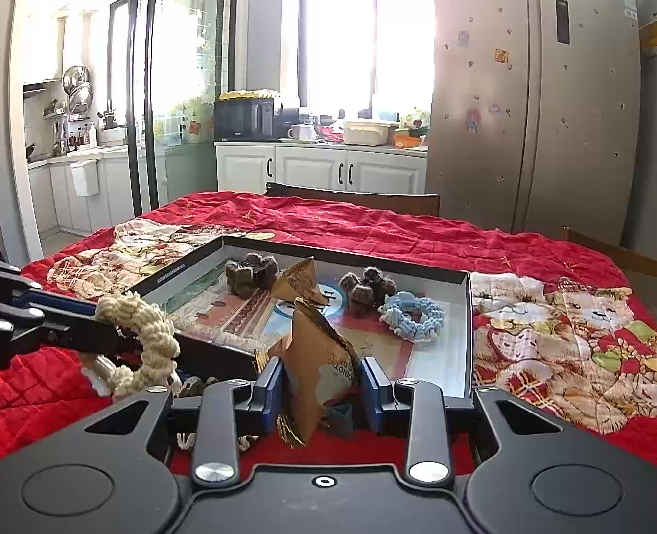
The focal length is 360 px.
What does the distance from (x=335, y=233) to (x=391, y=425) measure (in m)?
0.524

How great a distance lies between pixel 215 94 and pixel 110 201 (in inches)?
47.55

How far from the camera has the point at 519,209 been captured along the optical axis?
1339mm

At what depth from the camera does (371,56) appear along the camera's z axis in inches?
82.27

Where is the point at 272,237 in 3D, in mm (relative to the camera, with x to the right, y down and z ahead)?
(-90, -48, 589)

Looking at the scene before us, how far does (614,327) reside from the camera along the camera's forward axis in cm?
34.2

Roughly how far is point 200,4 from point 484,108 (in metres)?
2.008

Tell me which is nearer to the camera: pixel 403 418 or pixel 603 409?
pixel 403 418

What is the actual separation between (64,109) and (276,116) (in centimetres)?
284.4

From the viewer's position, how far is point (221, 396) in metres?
0.085

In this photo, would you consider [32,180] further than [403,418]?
Yes

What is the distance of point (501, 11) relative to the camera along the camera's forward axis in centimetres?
106.4

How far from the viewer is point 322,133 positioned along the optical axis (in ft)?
6.884

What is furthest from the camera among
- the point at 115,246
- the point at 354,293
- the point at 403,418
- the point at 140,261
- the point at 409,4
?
the point at 409,4

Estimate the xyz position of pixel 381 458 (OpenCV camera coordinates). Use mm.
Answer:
(35, 124, 212)

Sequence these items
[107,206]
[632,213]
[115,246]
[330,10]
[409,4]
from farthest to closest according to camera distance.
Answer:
[107,206], [330,10], [409,4], [632,213], [115,246]

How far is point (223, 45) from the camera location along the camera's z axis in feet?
7.167

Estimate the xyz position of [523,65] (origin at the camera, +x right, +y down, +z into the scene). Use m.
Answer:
(0.766, -0.794, 1.124)

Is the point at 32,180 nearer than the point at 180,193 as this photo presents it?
No

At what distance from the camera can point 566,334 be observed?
1.113ft

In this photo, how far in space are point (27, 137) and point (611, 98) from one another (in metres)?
4.831

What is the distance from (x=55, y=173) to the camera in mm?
2837

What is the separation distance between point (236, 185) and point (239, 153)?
21.7 cm
